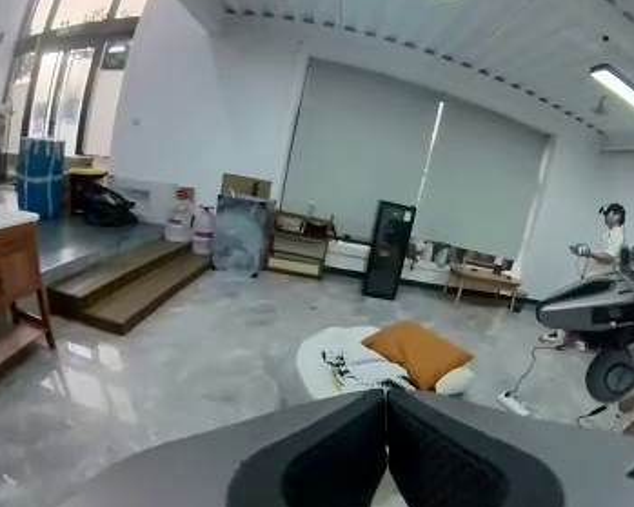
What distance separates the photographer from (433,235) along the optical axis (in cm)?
343.8

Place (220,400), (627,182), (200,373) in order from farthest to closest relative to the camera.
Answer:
1. (627,182)
2. (200,373)
3. (220,400)

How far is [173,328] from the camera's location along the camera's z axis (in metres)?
1.844

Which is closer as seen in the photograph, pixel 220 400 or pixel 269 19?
pixel 220 400

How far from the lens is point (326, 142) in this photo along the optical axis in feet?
10.762

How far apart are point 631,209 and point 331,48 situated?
4588 millimetres

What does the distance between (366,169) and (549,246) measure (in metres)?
2.984

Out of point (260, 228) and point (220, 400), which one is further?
point (260, 228)

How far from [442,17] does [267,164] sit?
240.9cm

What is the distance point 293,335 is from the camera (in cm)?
200.4

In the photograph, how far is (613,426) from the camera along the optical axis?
38.91 inches

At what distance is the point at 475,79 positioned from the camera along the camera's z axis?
2.727 metres

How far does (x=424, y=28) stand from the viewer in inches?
87.17

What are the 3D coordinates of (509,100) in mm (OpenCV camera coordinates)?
(2407, -2074, 2748)

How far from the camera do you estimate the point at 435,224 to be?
340.0 cm

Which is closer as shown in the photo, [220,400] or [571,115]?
[220,400]

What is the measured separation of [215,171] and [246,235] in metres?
1.017

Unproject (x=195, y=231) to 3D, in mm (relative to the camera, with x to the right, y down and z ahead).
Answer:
(-1350, -240, 3052)

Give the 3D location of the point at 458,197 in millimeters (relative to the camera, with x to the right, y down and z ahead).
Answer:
(1856, -776, 3281)

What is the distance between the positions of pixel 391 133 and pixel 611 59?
2.524 meters

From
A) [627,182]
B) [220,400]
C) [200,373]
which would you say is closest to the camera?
[220,400]

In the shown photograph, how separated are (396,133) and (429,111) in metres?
0.529

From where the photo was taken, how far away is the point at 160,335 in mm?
1742
